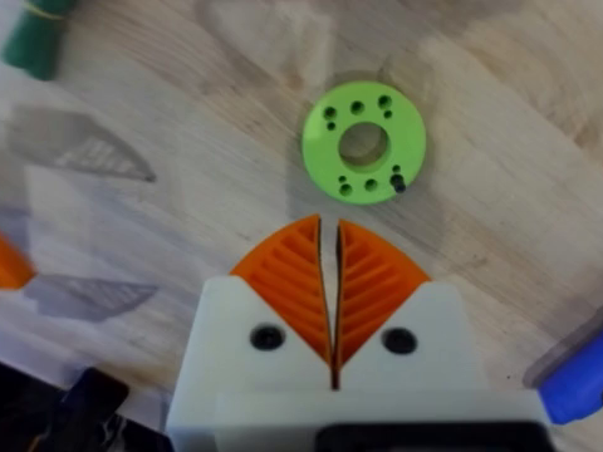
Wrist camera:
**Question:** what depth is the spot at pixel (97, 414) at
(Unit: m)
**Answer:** Approx. 0.423 m.

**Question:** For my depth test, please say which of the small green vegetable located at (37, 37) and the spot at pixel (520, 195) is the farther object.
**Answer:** The spot at pixel (520, 195).

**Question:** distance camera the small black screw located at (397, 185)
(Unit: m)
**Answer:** Approx. 0.330 m.

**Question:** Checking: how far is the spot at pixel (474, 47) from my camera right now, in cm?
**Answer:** Approx. 31.3 cm.

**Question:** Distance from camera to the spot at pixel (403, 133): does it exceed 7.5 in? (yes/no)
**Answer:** Yes.

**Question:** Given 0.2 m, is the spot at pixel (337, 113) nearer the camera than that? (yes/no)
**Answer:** No.

